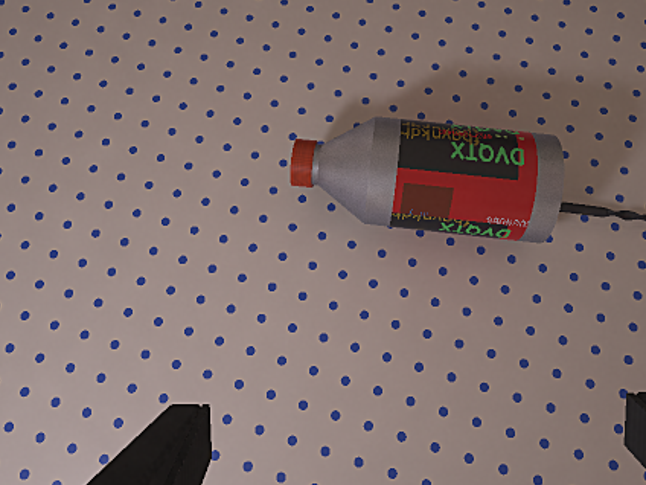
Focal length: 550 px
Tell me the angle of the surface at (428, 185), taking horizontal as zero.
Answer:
28°
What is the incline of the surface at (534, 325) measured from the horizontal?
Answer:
0°
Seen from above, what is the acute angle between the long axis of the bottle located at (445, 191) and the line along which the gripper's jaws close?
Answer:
8°
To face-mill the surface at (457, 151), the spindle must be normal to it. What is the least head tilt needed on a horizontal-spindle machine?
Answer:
81°
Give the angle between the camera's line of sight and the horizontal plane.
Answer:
78°
